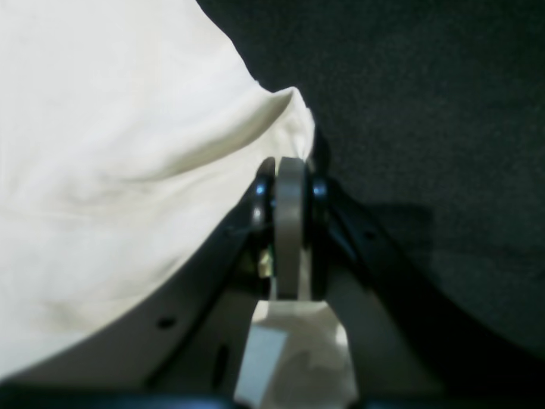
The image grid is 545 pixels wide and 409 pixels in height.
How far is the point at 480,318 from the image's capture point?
14.1cm

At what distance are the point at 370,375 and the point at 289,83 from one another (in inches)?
4.85

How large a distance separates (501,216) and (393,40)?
8.9cm

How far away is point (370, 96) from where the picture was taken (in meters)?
0.14

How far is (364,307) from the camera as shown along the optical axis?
0.228ft

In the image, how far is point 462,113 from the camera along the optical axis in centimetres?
13.4

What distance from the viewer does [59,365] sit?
50mm

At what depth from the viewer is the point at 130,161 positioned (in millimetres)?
150

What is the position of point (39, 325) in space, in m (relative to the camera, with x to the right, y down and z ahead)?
(-0.121, 0.064, 0.179)

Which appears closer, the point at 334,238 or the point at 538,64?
the point at 334,238

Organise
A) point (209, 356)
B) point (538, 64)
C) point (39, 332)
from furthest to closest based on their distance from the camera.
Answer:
point (39, 332), point (538, 64), point (209, 356)

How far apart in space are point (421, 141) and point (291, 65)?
0.07 meters

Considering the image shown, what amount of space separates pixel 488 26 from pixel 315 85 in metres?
0.07

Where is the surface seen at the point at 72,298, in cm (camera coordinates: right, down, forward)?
(-9.9, 4.7, 17.0)

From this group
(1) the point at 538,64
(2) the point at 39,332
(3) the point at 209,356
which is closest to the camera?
(3) the point at 209,356

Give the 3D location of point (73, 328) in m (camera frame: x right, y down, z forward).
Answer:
(-0.101, 0.063, 0.173)

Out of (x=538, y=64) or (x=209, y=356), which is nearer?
(x=209, y=356)

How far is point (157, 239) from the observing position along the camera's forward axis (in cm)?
15.0

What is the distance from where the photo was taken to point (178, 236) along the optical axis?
5.77 inches

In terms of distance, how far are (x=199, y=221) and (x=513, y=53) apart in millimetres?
149

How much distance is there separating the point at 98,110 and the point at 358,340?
148 millimetres

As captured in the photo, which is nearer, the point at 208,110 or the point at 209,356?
the point at 209,356

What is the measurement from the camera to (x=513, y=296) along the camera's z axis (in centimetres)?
13.6
